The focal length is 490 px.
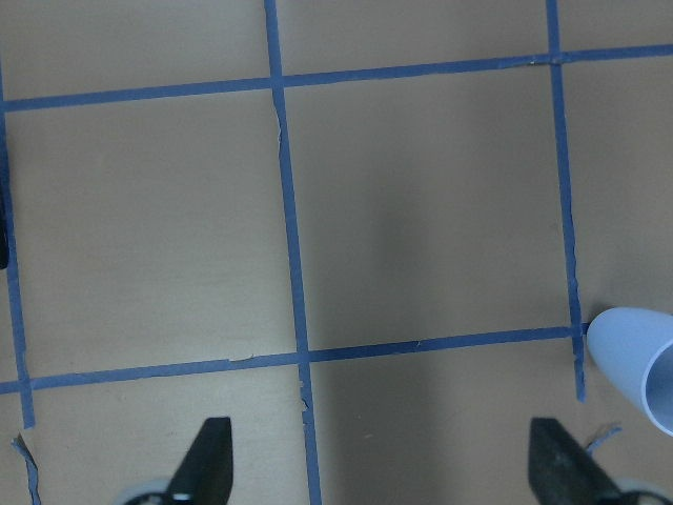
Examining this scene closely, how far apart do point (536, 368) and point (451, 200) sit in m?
0.166

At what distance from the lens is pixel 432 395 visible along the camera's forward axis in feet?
1.398

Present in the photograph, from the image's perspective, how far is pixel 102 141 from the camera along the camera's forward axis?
1.370 ft

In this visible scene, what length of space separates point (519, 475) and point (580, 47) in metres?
0.380

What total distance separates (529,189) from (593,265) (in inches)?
3.46

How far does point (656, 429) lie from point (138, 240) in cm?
48.6

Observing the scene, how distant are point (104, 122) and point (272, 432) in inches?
12.00

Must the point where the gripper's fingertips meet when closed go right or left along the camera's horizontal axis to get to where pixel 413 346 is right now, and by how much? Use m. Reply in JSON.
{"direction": "right", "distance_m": 0.052}

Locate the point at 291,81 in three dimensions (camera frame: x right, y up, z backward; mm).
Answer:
(-43, 147, -420)

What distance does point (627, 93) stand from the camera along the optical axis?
1.398ft

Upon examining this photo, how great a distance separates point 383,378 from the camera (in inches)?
16.73

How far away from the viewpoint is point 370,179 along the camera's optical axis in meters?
0.423

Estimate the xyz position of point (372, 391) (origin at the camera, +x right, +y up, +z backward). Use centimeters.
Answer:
(2.8, -12.2, -42.5)

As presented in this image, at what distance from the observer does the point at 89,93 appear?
417mm

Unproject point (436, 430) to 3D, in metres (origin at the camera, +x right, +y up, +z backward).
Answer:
(0.084, -0.157, -0.427)

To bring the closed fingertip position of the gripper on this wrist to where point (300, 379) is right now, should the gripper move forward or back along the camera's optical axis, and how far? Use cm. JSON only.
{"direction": "forward", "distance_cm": 26.3}

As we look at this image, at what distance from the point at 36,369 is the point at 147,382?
0.317 feet

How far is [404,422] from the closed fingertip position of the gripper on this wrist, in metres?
0.284

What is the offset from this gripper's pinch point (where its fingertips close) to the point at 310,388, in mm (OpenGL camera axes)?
(-38, -61, -263)

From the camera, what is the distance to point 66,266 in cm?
41.8

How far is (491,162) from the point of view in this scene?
425mm

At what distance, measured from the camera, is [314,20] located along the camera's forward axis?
42.0 centimetres
